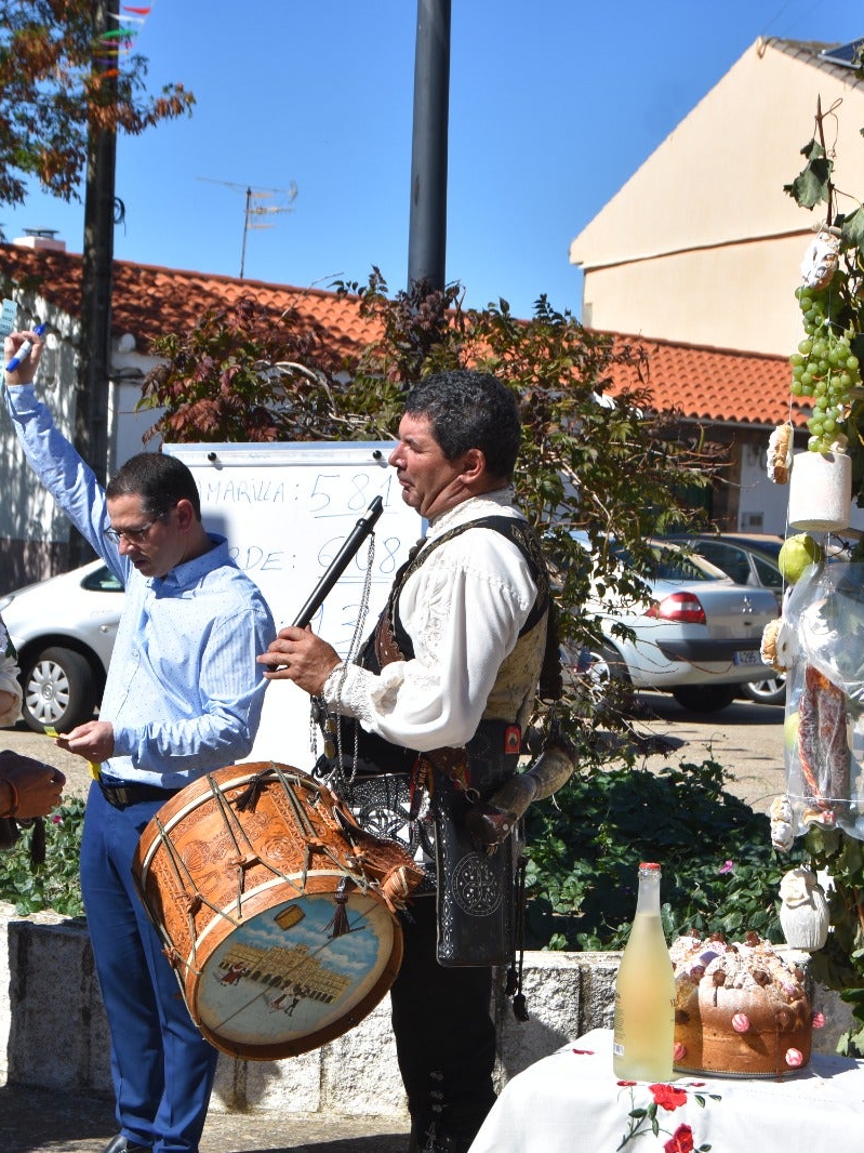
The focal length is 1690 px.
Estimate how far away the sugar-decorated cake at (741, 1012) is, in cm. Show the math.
Edges: (674, 1003), (811, 1003)
Physical size ≈ 25.7 cm
Size in the image = 811 - 674 = 137 px
Distance from the camera = focal length * physical size / size in the image = 1690 * 25.7 / 137 = 317.0 cm
